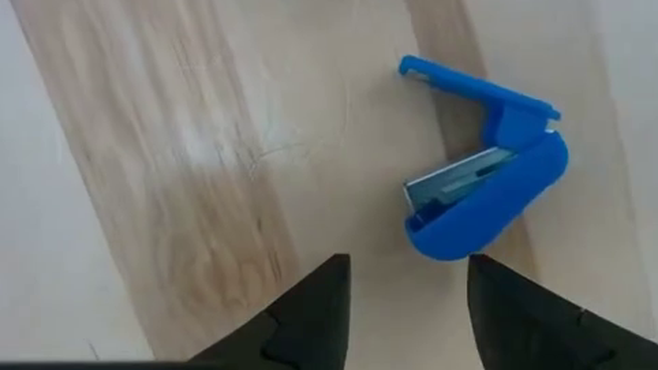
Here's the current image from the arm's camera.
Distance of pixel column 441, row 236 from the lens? Approx. 10.0 centimeters
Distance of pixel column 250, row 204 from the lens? Approx. 11.5 centimeters
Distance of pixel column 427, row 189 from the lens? Approx. 10.2 centimeters
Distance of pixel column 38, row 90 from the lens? Approx. 11.5 centimeters
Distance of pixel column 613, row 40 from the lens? Approx. 10.1 centimeters
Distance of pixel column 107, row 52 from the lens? Approx. 11.2 centimeters
